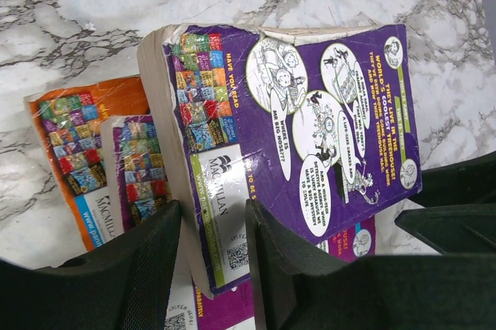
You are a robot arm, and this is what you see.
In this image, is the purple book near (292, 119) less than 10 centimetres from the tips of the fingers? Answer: Yes
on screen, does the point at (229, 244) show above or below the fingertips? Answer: Below
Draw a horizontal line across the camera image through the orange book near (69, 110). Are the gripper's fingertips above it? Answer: No
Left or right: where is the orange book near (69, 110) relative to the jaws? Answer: Left
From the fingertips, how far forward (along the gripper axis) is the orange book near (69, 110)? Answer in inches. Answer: About 1.7 inches
